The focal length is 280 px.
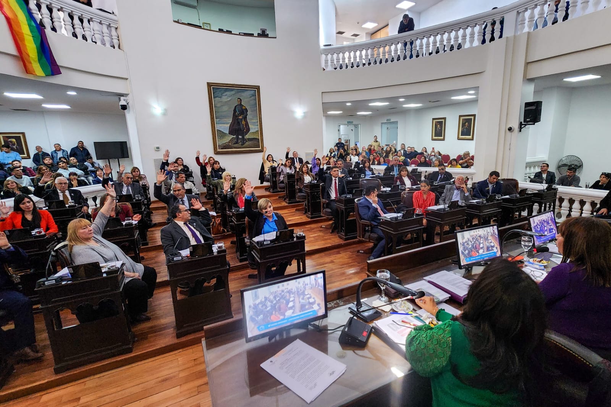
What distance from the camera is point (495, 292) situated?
1079 millimetres

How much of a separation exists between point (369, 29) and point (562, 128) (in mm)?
8718

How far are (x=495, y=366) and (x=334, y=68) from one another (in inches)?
392

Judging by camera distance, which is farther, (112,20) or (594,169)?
(594,169)

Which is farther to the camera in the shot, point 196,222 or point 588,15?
point 588,15

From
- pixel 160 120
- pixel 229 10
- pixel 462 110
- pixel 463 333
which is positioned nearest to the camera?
pixel 463 333

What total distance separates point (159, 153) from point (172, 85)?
192 cm

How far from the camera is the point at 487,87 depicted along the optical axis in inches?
283

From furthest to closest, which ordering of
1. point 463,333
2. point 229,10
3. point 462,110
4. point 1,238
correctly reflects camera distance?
point 462,110 > point 229,10 > point 1,238 > point 463,333

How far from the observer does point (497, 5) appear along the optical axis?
8.59 m

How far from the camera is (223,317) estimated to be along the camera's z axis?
3080 millimetres

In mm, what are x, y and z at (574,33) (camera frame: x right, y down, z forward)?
(5357, -3383, 5559)

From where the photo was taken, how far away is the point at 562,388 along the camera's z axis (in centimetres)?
116

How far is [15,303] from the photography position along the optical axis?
2.52 meters

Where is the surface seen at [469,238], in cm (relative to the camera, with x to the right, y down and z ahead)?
(145, 31, 246)

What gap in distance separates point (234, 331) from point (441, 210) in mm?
3704

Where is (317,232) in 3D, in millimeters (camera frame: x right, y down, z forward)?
(242, 598, 5797)

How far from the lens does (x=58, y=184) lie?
16.0 feet

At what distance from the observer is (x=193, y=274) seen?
2.88 metres

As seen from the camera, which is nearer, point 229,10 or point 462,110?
point 229,10

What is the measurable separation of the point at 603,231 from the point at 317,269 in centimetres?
324

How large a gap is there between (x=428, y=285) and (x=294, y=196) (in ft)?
18.3

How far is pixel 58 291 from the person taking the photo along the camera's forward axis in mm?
2404
